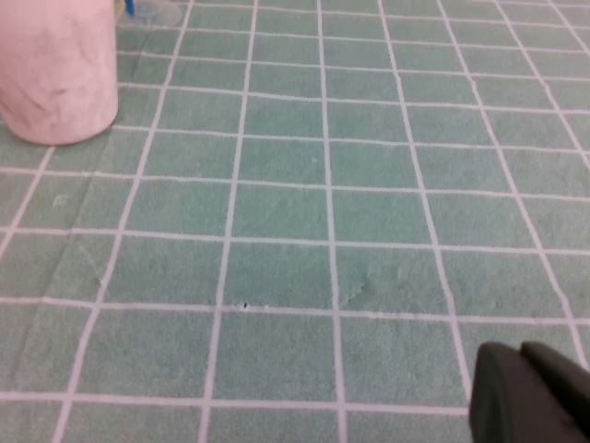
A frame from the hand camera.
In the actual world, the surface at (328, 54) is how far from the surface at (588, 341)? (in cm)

24.8cm

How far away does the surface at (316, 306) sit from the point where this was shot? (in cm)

23.4cm

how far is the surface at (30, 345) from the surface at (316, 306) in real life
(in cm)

11.2cm

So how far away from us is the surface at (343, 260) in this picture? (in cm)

25.3cm

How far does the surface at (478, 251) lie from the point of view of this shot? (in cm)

26.2cm

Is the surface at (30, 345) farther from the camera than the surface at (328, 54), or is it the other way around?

the surface at (328, 54)

